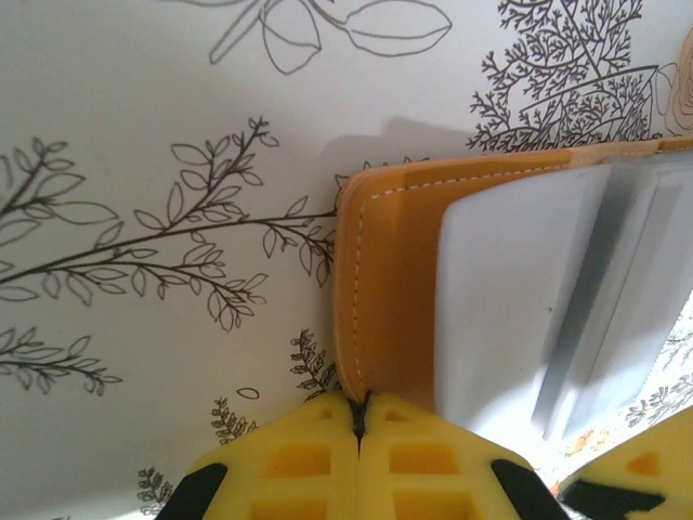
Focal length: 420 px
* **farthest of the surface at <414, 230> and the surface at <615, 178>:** the surface at <615, 178>
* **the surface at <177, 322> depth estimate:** 3in
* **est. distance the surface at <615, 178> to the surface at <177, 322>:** 4in
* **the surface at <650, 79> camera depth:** 4in
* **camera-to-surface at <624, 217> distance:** 4in
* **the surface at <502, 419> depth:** 4in
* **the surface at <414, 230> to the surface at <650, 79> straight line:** 3in
